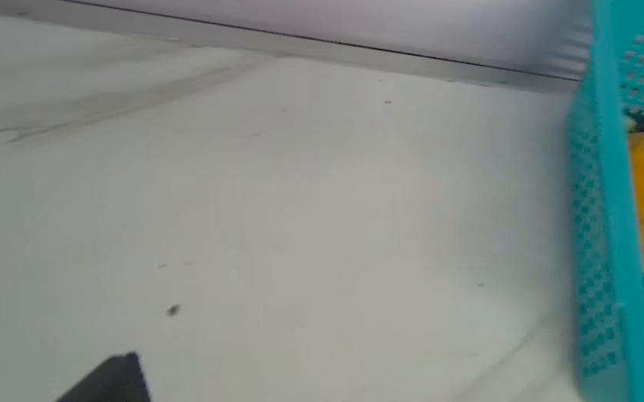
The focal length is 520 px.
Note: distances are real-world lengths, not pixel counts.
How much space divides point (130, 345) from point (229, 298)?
0.049 m

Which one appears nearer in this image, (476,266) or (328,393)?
(328,393)

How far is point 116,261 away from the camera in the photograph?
308 mm

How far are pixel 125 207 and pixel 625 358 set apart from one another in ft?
0.862

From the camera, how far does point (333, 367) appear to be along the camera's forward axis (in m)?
0.299

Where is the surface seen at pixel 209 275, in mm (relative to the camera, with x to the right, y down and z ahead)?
(-58, 34, 309)

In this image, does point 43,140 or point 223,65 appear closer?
point 43,140

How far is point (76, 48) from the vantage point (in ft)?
1.139

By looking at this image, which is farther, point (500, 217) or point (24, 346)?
point (500, 217)

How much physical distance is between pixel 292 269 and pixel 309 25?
6.70 inches

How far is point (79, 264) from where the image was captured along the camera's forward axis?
1.001 feet

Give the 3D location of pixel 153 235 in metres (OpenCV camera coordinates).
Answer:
(-0.089, 0.014, 0.314)

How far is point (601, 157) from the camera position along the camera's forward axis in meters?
0.244

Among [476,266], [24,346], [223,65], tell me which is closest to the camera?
[24,346]

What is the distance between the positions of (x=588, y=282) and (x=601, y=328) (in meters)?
0.034

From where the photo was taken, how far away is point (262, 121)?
34.4 cm

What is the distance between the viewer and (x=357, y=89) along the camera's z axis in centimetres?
35.9

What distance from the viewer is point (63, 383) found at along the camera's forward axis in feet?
0.943

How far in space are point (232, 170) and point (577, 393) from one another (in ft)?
0.775

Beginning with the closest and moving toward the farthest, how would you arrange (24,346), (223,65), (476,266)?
(24,346)
(476,266)
(223,65)

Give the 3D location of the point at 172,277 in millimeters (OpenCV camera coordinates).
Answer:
(-76, 34, 307)

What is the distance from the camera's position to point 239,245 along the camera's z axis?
316mm

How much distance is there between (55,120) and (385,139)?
196mm
